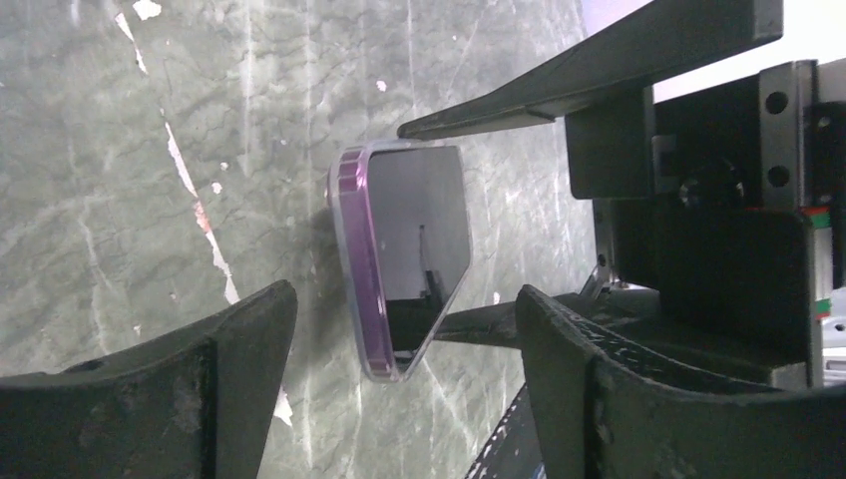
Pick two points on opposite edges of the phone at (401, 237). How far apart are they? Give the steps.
Actual size ~ 8.2 cm
Edges: (389, 141), (417, 363)
Apparent size = sqrt((417 - 389)**2 + (363 - 141)**2) = 224 px
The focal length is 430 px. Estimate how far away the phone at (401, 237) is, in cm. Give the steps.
Distance from the camera = focal length * actual size / apparent size = 430 * 8.2 / 224 = 15.7 cm
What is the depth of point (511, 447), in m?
0.294
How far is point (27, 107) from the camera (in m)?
0.112
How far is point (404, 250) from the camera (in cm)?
15.7
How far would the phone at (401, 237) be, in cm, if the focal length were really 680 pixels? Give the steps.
Distance from the camera = focal length * actual size / apparent size = 680 * 8.2 / 224 = 24.9 cm
